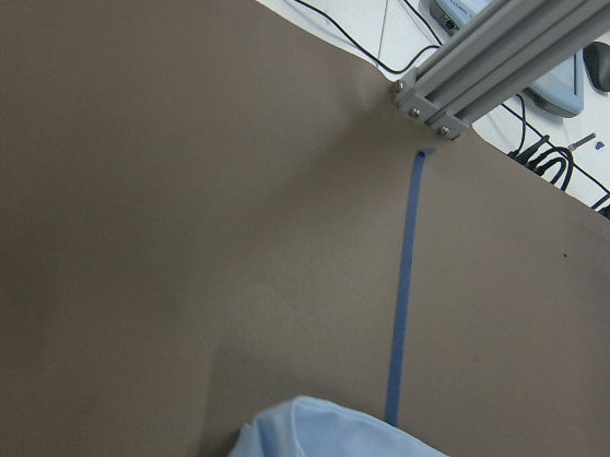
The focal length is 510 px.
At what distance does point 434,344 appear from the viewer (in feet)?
1.17

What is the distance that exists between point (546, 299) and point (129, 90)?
0.37m

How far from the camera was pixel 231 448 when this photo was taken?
261 mm

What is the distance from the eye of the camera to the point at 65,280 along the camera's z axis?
0.823 ft

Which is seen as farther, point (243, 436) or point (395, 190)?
point (395, 190)

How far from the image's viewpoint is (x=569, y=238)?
0.50 metres

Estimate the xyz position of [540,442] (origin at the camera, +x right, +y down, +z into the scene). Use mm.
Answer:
(176, 160, 377)

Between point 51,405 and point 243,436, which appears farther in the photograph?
point 243,436

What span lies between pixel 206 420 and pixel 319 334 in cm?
8.7

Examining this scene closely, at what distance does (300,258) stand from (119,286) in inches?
4.43

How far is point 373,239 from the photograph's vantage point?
0.36 meters

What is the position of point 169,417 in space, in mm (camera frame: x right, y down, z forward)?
(-67, 94, 252)

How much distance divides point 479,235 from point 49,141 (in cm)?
32.7

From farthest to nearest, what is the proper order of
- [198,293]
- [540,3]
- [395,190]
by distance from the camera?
1. [395,190]
2. [540,3]
3. [198,293]

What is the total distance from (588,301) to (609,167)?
439 millimetres

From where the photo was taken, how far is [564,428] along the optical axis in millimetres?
396

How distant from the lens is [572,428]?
1.313 ft

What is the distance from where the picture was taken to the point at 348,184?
0.37 m

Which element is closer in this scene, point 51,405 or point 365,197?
point 51,405

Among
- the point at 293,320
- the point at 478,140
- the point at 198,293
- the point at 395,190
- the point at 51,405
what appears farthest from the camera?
the point at 478,140

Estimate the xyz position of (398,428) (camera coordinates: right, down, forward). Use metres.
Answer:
(0.059, 0.125, 0.317)

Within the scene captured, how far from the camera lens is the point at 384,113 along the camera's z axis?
0.42 m

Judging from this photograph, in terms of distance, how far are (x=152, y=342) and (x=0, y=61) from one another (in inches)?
6.77
